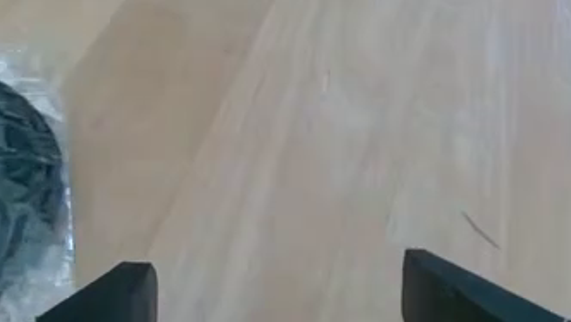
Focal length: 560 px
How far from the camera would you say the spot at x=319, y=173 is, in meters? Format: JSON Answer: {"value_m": 0.17}
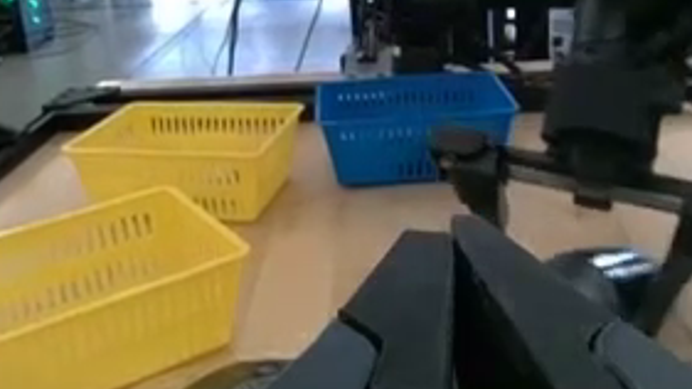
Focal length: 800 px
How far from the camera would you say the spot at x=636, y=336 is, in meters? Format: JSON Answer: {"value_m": 0.07}
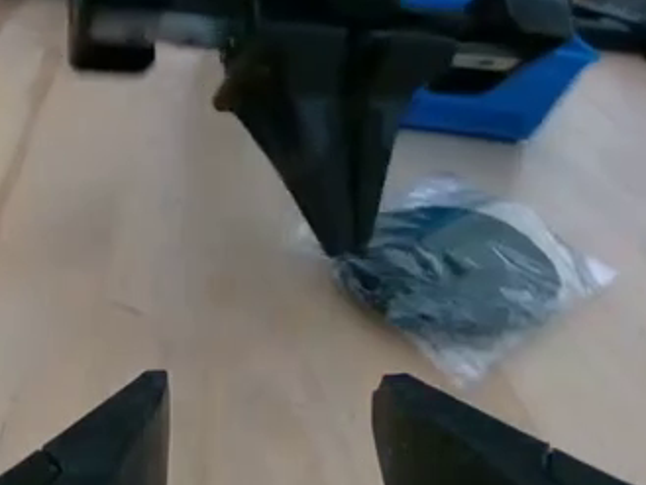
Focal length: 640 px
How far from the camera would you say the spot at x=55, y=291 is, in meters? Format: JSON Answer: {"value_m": 0.21}
